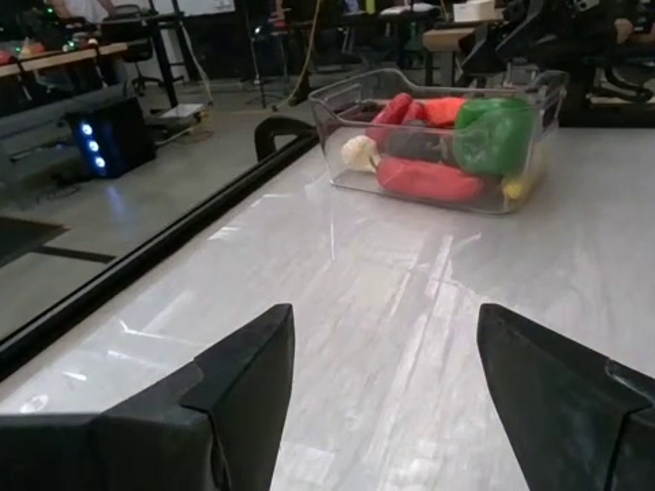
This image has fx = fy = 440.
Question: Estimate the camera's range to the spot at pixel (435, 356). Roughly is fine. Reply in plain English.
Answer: The camera is separated from the spot at pixel (435, 356) by 0.29 metres.

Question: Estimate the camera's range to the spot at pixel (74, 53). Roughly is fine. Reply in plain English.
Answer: The camera is separated from the spot at pixel (74, 53) by 2.87 metres.

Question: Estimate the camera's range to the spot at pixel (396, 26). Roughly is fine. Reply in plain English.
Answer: The camera is separated from the spot at pixel (396, 26) by 3.46 metres.

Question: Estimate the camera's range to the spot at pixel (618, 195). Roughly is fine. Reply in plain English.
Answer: The camera is separated from the spot at pixel (618, 195) by 0.43 metres.

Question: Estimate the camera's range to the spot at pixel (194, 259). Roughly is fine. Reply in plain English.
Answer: The camera is separated from the spot at pixel (194, 259) by 0.44 metres.

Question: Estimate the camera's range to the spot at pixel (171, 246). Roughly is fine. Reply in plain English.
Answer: The camera is separated from the spot at pixel (171, 246) by 0.46 metres.

